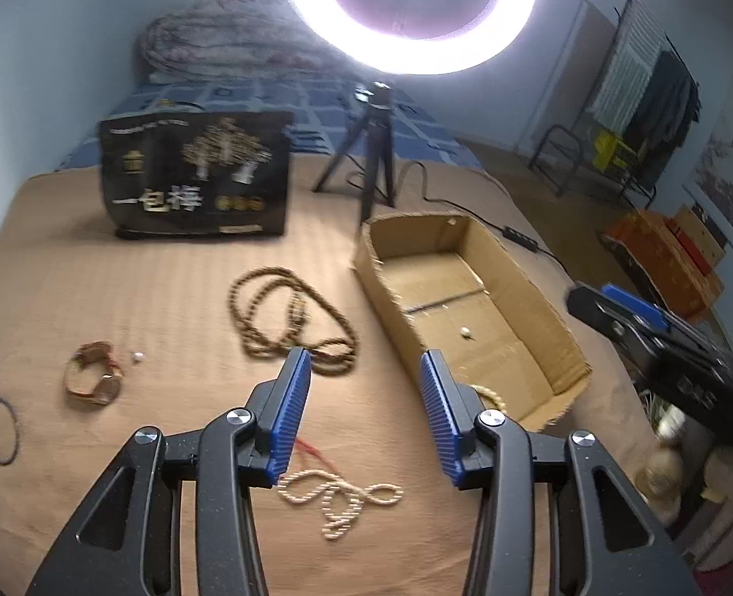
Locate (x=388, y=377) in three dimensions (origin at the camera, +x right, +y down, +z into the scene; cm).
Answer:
(2.1, 7.5, 29.6)

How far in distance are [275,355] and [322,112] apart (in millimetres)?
696

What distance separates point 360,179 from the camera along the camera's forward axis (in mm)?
503

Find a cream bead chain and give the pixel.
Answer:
(337, 498)

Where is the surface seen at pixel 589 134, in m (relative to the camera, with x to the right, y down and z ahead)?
(1.556, -1.092, 1.581)

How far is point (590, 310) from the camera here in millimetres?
145

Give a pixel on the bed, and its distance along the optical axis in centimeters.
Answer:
(104,286), 26.6 centimeters

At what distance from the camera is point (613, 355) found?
396 millimetres

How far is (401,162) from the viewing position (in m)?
0.586

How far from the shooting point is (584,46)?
1243mm

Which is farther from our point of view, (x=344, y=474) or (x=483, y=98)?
(x=483, y=98)

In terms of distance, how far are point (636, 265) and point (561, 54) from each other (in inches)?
55.96

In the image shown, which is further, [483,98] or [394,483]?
[483,98]

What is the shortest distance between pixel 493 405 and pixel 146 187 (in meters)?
0.441

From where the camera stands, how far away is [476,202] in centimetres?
56.1

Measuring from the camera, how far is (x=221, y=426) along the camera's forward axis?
0.251ft

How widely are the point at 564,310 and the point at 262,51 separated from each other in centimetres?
109.0

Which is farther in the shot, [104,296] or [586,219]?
[586,219]

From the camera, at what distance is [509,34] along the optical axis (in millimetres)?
232
